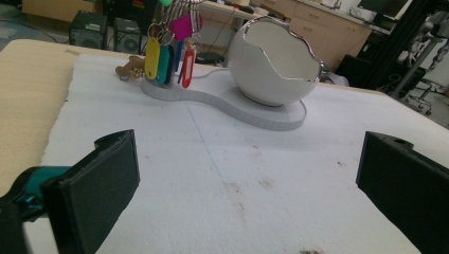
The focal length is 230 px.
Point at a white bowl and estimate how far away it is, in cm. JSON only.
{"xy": [266, 58], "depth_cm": 27.9}
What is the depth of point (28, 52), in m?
0.33
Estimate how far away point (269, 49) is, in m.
0.37
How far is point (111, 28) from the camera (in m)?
1.56
